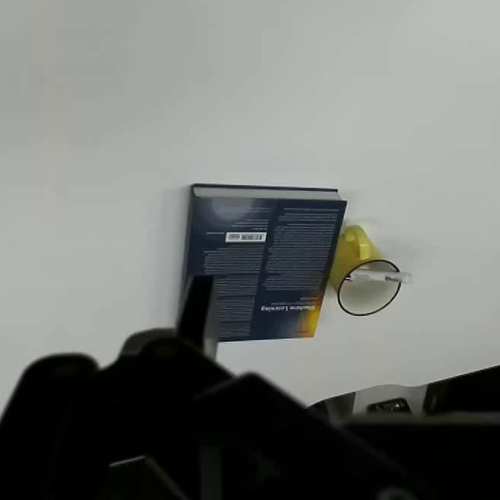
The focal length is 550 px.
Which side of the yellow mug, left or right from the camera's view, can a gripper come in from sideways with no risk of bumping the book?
right
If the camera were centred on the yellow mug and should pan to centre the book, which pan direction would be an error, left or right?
right
